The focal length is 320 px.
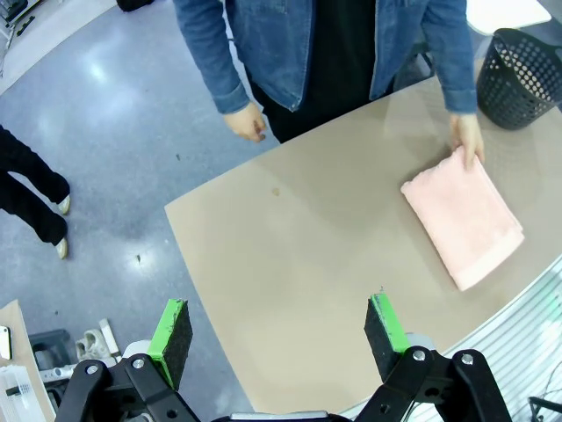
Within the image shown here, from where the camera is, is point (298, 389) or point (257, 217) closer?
point (298, 389)

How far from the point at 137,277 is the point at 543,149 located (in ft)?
6.21

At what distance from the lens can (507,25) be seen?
32.10 inches

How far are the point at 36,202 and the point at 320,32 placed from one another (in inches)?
68.27

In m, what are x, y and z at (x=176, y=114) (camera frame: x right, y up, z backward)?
(-0.650, 0.635, -1.861)

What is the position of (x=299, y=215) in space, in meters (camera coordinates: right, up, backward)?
(0.043, 0.000, -0.701)

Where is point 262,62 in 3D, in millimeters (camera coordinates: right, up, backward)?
(-32, 296, -569)

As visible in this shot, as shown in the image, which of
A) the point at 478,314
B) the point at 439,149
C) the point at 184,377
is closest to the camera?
the point at 478,314

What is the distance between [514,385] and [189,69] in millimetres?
2366

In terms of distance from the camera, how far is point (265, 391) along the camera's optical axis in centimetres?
61.0

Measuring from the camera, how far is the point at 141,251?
1661mm

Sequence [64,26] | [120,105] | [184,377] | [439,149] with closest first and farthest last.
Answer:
[439,149], [184,377], [120,105], [64,26]

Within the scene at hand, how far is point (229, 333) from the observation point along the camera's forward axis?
25.59 inches

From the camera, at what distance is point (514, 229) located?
1.886ft

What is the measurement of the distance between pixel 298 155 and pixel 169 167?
123.9cm

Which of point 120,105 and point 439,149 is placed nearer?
point 439,149

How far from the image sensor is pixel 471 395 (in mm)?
74

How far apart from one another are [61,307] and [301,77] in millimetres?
1966

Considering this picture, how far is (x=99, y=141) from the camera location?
189.3 centimetres

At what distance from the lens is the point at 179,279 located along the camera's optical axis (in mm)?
1601

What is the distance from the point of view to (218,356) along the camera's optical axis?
4.895 feet

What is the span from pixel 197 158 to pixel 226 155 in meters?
0.18

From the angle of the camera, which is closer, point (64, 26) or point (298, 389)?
point (298, 389)
